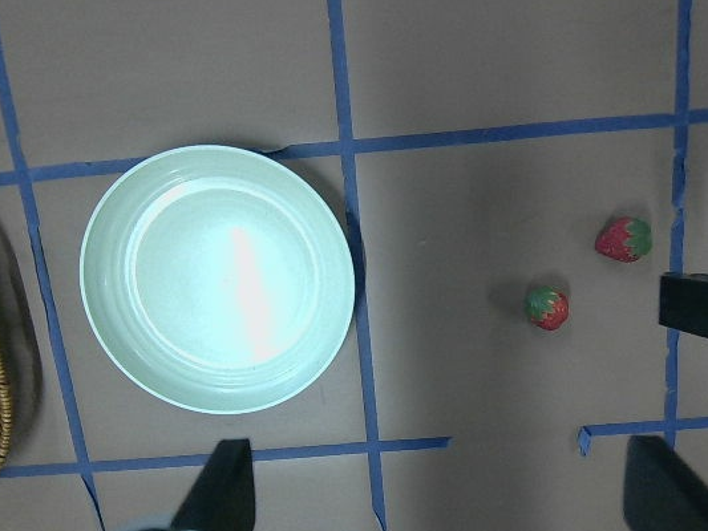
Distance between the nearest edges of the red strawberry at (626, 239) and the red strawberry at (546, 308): 4 cm
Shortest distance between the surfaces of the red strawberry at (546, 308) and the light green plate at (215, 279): 13 cm
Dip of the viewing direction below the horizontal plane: 79°
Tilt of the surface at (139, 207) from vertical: 68°
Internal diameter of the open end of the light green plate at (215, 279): 19 cm
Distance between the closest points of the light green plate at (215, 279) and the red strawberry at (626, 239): 18 cm
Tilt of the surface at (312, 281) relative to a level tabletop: 14°
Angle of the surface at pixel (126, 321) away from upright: 64°
